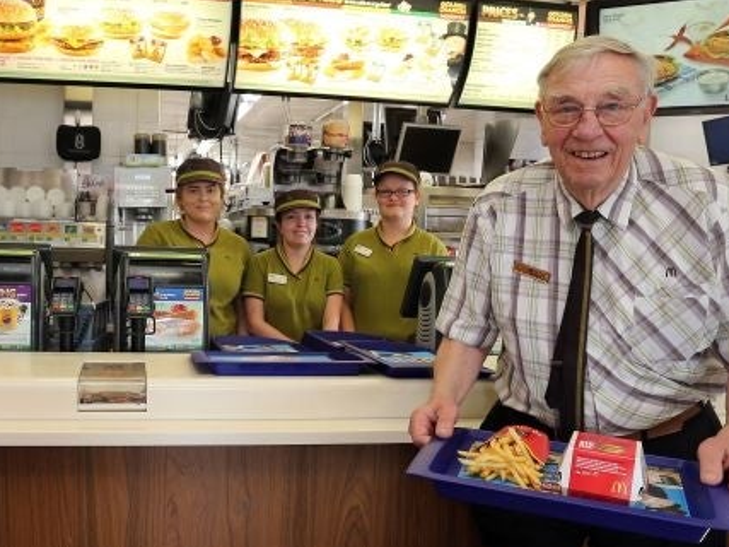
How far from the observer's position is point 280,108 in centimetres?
1005

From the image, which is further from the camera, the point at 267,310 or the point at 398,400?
the point at 267,310

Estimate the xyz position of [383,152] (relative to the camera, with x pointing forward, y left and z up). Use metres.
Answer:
(5.71, -0.11, 0.85)

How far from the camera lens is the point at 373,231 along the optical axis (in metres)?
3.99

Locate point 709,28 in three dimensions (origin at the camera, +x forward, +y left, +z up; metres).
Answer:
(4.49, -1.73, 1.25)

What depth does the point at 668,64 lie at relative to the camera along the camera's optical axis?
179 inches

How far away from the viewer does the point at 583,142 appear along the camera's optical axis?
1.71 metres

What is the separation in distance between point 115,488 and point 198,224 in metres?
1.70

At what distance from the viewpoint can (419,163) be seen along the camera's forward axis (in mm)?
5647

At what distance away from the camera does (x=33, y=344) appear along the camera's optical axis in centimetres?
219

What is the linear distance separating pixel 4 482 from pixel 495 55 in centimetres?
393

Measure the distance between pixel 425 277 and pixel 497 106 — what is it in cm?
245

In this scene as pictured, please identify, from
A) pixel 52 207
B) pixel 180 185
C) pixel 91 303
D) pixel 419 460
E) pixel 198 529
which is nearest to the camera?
pixel 419 460

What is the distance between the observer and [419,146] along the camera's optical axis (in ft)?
18.4

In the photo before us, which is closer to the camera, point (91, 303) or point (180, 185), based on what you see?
point (91, 303)

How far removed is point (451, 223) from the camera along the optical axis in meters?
5.57

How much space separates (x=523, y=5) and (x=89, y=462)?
401cm

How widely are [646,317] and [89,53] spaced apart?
10.6 ft

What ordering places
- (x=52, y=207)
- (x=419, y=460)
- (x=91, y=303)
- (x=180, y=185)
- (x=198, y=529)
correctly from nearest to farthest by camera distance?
(x=419, y=460) → (x=198, y=529) → (x=91, y=303) → (x=180, y=185) → (x=52, y=207)

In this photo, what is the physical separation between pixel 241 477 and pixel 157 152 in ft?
11.7

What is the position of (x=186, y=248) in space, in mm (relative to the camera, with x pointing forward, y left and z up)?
(2348, 546, 77)

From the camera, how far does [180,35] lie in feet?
13.6
